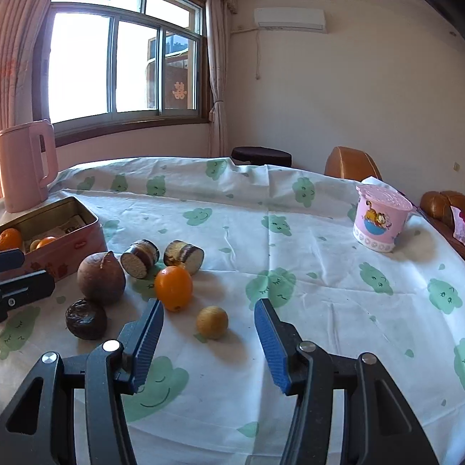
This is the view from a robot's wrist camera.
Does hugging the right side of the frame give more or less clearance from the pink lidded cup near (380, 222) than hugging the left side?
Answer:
less
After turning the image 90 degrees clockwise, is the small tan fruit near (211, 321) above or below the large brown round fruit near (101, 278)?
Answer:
below
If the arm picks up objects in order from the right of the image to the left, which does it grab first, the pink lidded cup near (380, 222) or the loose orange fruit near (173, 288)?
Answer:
the pink lidded cup
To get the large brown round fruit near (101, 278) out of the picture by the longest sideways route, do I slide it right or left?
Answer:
right
